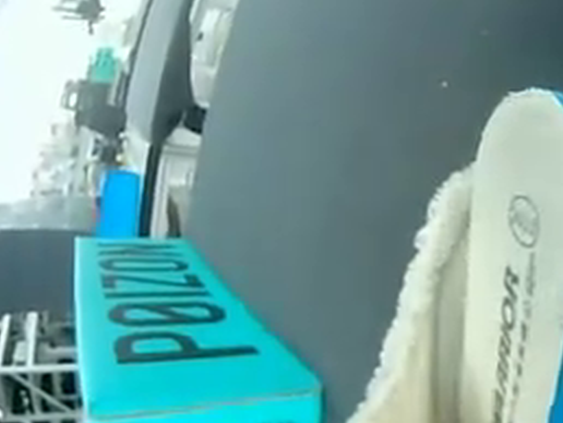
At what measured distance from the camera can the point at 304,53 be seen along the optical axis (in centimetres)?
36.6

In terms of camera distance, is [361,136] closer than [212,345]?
Yes

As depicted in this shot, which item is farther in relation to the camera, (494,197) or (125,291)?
(125,291)

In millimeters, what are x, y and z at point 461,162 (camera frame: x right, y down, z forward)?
(81, -24, 198)

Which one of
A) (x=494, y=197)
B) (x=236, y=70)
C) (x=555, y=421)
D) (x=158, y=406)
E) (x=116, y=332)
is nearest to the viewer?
(x=555, y=421)

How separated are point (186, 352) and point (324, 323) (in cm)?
9.9

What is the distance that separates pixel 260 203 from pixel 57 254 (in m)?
1.470

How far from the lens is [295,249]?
33.5 centimetres

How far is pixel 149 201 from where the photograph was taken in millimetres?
1289

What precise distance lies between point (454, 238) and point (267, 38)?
37.3 cm

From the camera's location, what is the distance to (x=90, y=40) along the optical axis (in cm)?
460.9

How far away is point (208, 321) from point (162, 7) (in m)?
1.473

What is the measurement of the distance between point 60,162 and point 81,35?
1453 mm

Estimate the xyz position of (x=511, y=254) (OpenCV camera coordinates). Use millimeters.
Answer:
(55, 10, 100)

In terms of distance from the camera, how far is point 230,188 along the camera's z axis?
478 mm

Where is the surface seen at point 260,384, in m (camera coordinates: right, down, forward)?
(-0.017, 0.106, 0.276)

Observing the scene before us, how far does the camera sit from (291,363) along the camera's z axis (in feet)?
1.013

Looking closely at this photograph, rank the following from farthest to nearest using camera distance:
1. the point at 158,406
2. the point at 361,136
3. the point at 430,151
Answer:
the point at 361,136 → the point at 158,406 → the point at 430,151

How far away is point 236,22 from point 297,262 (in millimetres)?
376

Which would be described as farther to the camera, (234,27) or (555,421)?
(234,27)

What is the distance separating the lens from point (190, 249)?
57.6 centimetres

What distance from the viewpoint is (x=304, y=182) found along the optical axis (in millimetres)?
333

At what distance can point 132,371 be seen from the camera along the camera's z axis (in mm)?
269
